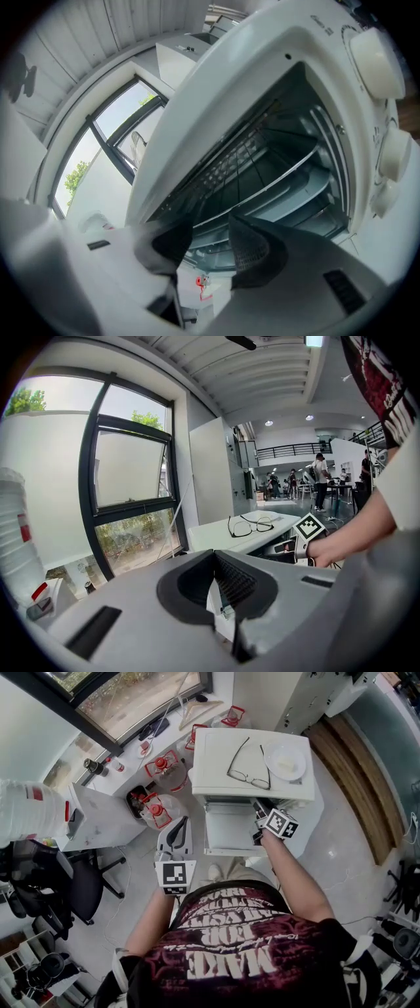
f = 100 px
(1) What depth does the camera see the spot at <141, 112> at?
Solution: 38 inches or so.
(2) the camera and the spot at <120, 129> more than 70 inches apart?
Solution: Nope
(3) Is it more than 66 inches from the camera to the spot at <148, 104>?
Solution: Nope
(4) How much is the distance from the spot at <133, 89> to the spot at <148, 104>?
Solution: 23 inches or so.
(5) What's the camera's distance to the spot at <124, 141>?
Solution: The depth is 38 inches.
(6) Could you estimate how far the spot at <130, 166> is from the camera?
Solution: About 36 inches.
